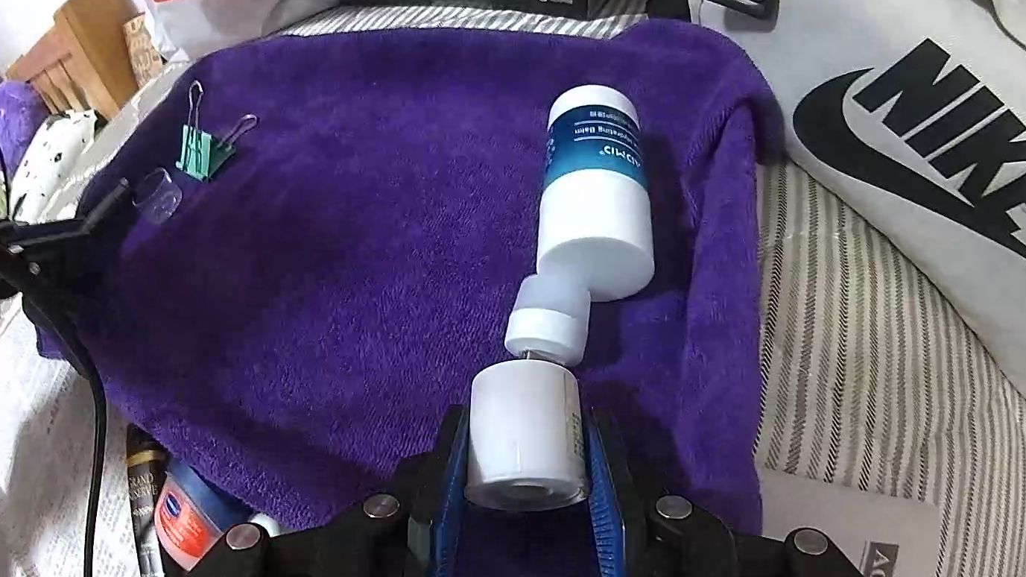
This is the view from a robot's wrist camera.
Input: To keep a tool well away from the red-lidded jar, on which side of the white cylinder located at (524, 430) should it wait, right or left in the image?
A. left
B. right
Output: B
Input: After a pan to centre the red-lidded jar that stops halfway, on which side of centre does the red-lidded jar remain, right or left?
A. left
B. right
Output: A
